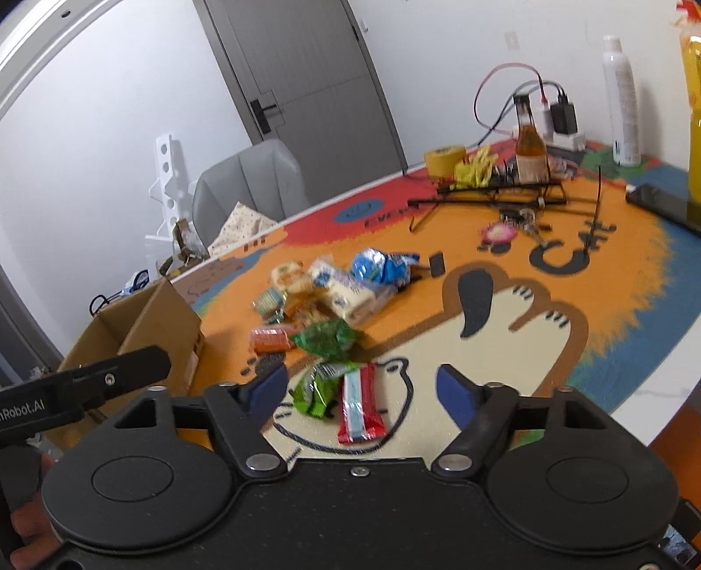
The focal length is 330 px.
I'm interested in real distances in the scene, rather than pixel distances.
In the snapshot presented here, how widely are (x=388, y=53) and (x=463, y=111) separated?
71.4 centimetres

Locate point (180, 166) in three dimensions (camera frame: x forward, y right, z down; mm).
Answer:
(1779, -1157, -790)

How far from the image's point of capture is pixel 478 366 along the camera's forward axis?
237mm

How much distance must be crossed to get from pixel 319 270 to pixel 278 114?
1826 millimetres

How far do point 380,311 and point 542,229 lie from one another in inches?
8.70

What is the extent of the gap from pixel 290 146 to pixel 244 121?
1.133 ft

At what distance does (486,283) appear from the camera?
31.0 centimetres

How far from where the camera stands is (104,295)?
6.580 feet

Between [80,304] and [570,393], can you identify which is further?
[80,304]

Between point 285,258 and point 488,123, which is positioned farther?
point 488,123

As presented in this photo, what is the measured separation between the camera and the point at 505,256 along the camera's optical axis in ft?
1.092

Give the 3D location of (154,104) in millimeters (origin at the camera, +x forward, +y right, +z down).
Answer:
(1528, -1307, -1176)

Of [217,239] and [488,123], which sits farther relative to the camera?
[217,239]

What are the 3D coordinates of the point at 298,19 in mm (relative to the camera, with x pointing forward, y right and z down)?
(1494, -384, -1679)

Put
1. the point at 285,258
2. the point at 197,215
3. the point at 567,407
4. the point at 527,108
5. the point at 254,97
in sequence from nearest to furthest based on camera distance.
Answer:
1. the point at 567,407
2. the point at 527,108
3. the point at 285,258
4. the point at 197,215
5. the point at 254,97

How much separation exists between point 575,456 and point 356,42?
2.269 meters

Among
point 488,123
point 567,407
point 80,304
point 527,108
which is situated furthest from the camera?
point 80,304

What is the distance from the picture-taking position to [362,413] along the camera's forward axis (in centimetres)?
22.2

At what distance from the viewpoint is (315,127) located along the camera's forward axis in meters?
1.894

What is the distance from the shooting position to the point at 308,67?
66.27 inches

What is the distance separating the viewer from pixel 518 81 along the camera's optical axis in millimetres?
720

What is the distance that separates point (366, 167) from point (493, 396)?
218.6 cm

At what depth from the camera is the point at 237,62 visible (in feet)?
5.103
